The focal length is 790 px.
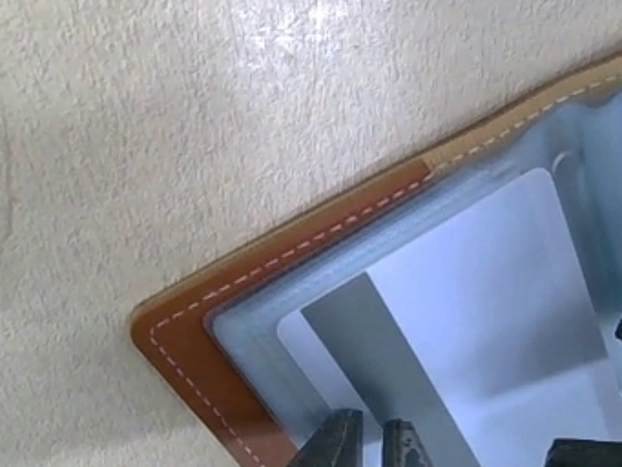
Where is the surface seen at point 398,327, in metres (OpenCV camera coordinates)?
(0.016, 0.017, 0.142)

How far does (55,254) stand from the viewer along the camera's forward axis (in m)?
0.127

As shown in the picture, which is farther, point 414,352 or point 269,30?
point 414,352

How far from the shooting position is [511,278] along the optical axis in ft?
0.470

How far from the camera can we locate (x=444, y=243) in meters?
0.136

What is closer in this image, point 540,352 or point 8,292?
point 8,292

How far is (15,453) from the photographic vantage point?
0.471 ft

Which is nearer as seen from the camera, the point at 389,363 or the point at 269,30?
the point at 269,30

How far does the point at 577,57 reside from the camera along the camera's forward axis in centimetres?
13.3

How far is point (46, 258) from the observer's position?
0.126 meters

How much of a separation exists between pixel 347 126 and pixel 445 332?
0.144ft

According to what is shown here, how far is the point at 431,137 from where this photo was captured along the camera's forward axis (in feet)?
0.439

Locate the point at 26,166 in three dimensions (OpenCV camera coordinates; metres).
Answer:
(-0.040, -0.009, 0.119)

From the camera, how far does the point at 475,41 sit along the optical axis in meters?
0.126

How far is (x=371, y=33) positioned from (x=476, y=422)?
0.269 ft

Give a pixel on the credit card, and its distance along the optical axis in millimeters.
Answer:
(486, 352), 150 millimeters

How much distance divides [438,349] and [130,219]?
6.0 cm

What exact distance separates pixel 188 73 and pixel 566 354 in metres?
0.092
